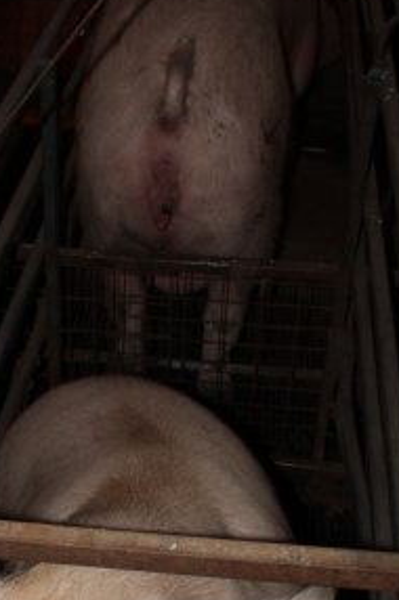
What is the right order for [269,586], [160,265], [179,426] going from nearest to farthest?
[269,586]
[179,426]
[160,265]

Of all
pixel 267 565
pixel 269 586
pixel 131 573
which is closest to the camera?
pixel 267 565

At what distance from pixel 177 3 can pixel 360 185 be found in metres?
1.38

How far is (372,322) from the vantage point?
9.81 ft

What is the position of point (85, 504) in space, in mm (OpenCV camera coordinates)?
(-248, 444, 2267)

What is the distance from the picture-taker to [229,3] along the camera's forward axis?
4.32m

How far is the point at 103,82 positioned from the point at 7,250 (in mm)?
1595

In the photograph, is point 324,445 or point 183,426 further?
point 324,445

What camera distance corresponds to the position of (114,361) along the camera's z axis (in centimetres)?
404

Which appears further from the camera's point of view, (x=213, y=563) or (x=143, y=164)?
(x=143, y=164)

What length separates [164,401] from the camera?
277cm

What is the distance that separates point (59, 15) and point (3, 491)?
142 cm

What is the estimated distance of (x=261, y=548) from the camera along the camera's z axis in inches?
51.1

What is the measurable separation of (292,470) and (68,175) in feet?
5.42

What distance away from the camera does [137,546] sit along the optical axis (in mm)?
1300

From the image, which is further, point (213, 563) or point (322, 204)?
point (322, 204)

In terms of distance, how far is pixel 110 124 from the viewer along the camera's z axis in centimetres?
395

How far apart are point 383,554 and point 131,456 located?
1.20 metres

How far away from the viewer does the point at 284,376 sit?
4.08 meters

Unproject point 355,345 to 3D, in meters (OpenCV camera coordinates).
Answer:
(0.53, 0.16, 3.64)

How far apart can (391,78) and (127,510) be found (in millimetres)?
1337

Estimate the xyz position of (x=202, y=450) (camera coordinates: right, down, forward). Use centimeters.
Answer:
(1, 36, 256)

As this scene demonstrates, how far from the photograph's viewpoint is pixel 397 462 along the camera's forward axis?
217 cm
